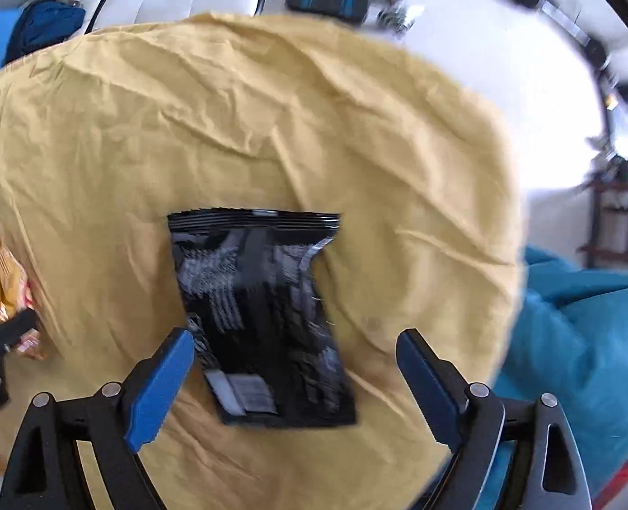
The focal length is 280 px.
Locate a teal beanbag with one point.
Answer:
(575, 355)

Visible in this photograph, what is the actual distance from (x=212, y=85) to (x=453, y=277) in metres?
0.168

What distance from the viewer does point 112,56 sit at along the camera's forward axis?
11.1 centimetres

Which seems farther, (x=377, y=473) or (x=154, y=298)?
(x=377, y=473)

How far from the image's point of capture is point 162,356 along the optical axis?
0.084 m

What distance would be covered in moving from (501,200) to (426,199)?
6.2 cm

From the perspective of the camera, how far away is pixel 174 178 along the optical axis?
0.407ft

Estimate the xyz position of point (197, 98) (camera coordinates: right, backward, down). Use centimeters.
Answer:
(-5.9, -11.9, -8.2)

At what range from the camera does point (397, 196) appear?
0.442 feet

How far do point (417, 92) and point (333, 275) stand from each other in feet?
0.381

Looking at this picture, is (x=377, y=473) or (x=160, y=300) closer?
(x=160, y=300)

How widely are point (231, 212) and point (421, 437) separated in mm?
192

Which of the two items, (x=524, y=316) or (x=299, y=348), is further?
(x=524, y=316)

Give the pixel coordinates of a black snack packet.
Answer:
(259, 309)

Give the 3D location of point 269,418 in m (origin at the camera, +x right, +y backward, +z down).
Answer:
(-0.025, -0.144, 0.098)

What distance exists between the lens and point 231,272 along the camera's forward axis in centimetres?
12.2

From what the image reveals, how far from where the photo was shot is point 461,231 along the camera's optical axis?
140mm

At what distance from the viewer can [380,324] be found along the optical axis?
0.141m

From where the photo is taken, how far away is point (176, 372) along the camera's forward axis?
0.088 metres
